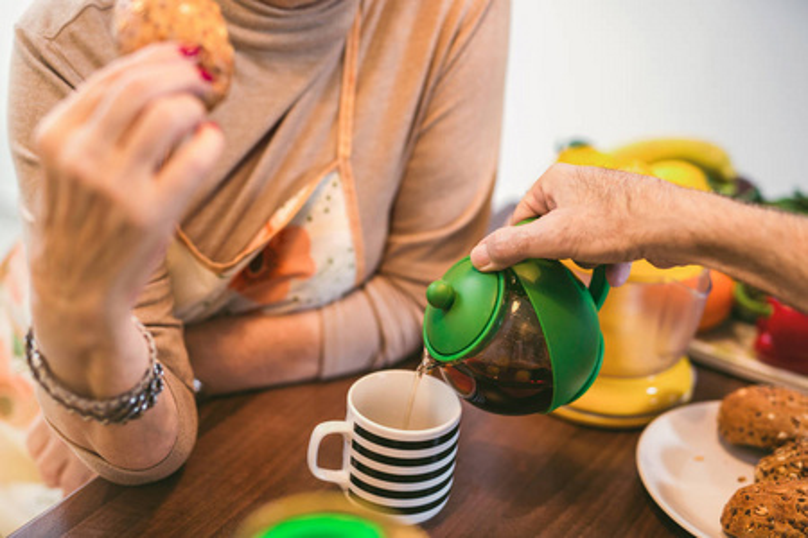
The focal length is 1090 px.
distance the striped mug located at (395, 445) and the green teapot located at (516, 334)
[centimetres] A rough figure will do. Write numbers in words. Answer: eleven centimetres
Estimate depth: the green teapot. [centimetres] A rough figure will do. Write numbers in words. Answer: seventy-two centimetres
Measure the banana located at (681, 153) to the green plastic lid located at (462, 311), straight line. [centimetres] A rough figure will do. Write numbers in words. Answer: sixty-three centimetres
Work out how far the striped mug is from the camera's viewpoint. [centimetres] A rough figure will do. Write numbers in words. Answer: seventy-two centimetres
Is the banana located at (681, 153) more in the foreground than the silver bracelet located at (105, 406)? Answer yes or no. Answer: no
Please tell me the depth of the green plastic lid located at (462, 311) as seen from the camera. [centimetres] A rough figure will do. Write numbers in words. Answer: seventy-two centimetres
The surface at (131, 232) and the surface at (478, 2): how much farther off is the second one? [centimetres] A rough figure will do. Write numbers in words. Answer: forty centimetres
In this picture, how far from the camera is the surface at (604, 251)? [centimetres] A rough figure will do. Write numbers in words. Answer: seventy-six centimetres
